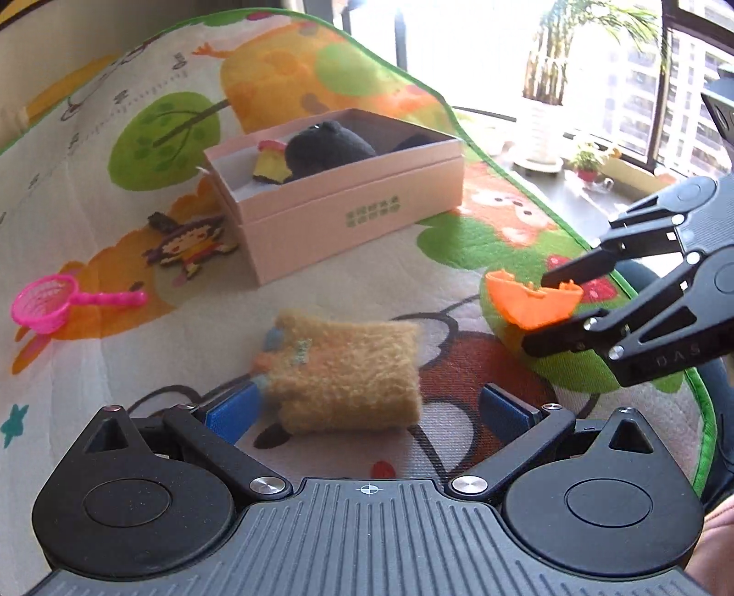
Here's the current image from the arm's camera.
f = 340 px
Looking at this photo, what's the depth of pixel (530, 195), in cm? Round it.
Pixel (530, 195) sits about 34 cm away.

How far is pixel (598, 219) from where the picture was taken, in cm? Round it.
About 132 cm.

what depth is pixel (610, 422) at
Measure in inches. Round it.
3 in or so.

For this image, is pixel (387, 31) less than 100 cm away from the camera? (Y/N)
N.

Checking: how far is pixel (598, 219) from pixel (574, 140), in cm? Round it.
Approximately 64 cm.

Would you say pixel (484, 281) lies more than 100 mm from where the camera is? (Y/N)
Y.

